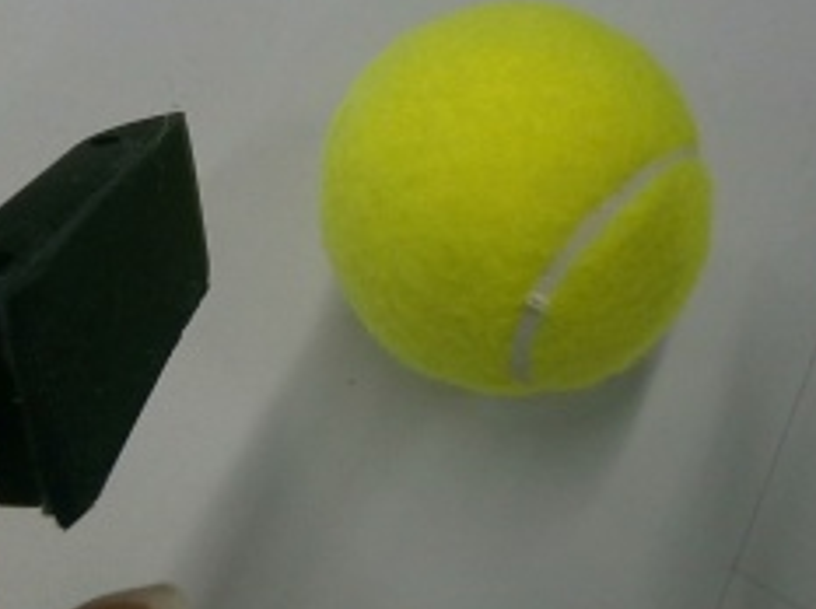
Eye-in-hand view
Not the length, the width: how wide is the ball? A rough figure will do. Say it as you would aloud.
Six centimetres
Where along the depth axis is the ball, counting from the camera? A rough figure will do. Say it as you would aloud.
Ten centimetres
